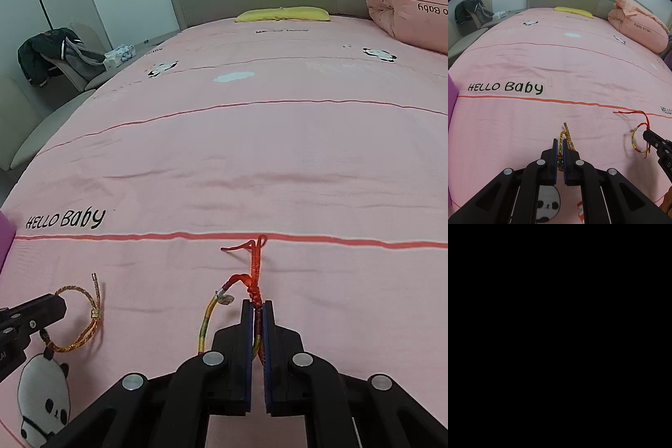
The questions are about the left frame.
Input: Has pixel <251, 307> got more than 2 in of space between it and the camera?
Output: yes
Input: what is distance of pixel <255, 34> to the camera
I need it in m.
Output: I'd say 0.728 m.
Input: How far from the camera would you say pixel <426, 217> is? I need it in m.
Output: 0.168 m, roughly.
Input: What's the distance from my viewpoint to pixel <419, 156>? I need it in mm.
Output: It's about 214 mm away.
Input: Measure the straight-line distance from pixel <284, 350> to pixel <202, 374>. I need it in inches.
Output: 1.3 in
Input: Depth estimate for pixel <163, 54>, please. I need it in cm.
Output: It's about 77.7 cm away.
